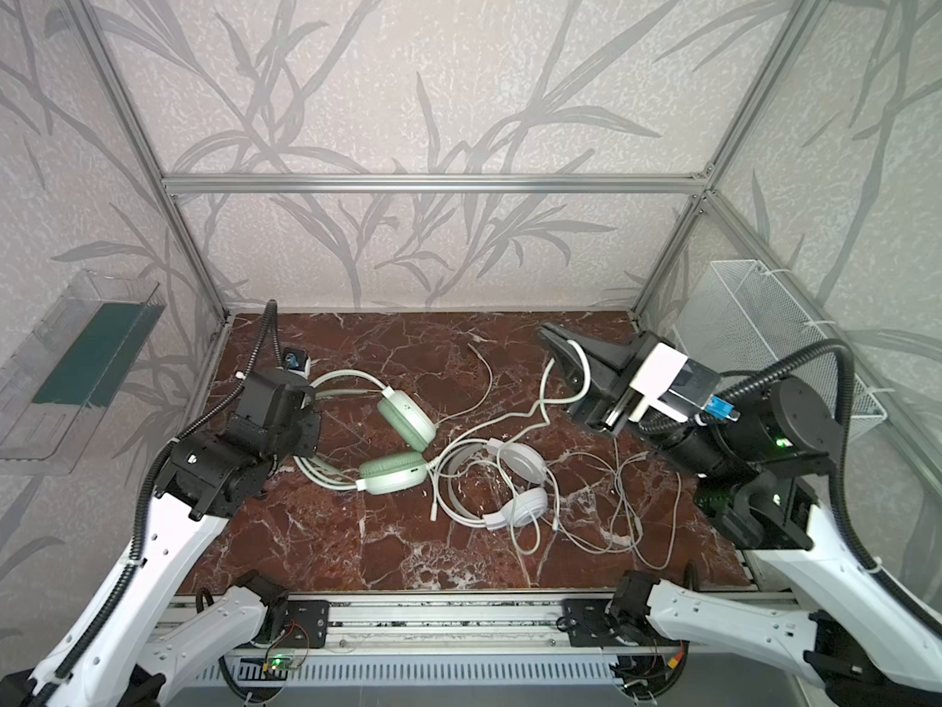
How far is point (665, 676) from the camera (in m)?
0.711
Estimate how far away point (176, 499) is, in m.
0.419
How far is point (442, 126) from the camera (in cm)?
89.4
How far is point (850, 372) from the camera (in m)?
0.351
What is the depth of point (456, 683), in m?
0.707
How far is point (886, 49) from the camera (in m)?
0.631
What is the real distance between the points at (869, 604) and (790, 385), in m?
0.220
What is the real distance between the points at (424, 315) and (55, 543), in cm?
91.0
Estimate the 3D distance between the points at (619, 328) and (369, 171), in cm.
79.0
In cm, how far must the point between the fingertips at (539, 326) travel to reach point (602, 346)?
5.7
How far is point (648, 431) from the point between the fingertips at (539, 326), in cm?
13.5
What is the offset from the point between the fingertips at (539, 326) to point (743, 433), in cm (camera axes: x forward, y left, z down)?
-6.2, -14.3, 8.8
